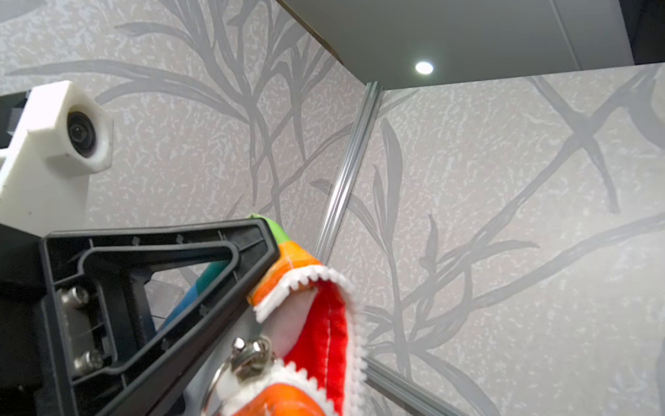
Is the separation between point (x=40, y=306) and the camera under 0.3 meters? (yes/no)
Answer: yes
Is the separation between point (x=40, y=389) and the camera under 0.18 meters? (yes/no)
Answer: yes
Is the separation between point (x=271, y=49) and the camera under 1 meter? (yes/no)
Answer: yes
Is the separation between point (x=364, y=259) and the camera under 2 meters? (yes/no)
Answer: yes
Is the separation between point (x=318, y=283) and the camera under 0.26 meters? (yes/no)
Answer: yes
Is the separation between point (x=202, y=108) and the camera under 0.3 meters? (yes/no)
Answer: no
